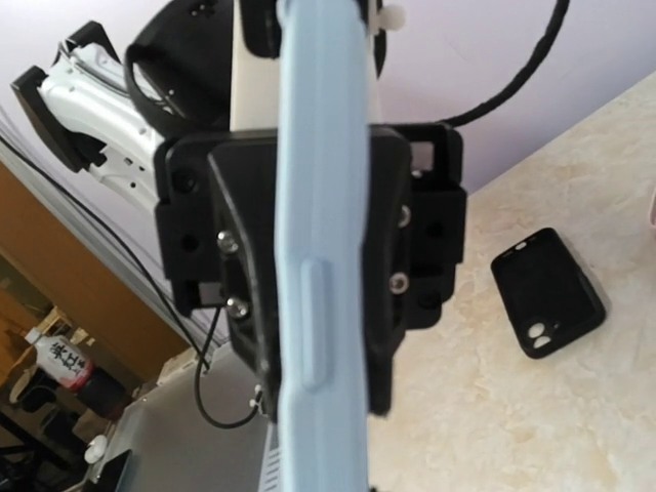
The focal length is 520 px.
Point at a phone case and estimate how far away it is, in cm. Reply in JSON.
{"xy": [551, 302], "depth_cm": 43.2}
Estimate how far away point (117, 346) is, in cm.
163.2
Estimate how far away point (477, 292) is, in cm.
52.4
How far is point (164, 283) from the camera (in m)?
0.812
